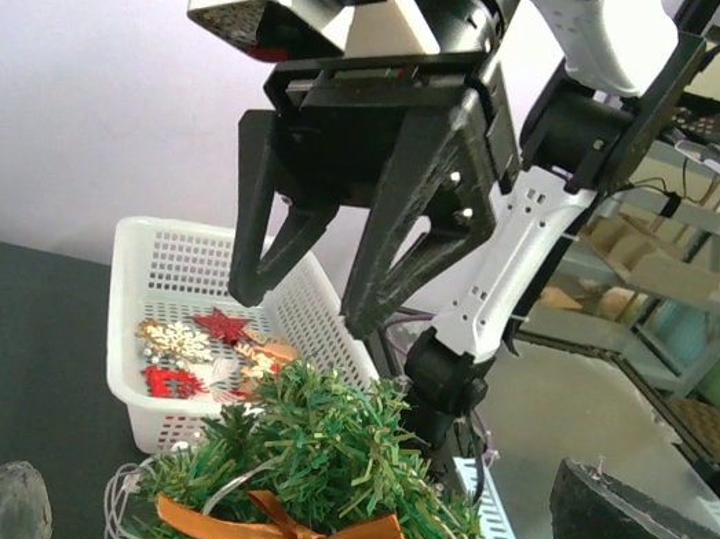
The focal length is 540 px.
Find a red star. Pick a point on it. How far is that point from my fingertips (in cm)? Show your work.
Where the fingertips would meet: pixel (303, 496), depth ≈ 9.6 cm
Red star: pixel (222, 326), depth ≈ 70.9 cm
Ahead = object depth − fingertip depth = 70.9 − 9.6 = 61.3 cm
Right of the fingertips ≈ -10.2 cm
Down from the fingertips ≈ -1.1 cm
Straight-line distance = √(ahead² + right² + down²) = √(61.3² + (-10.2)² + (-1.1)²) = 62.2 cm
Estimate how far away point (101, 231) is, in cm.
81.9
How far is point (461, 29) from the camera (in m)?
0.215
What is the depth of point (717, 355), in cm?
249.2
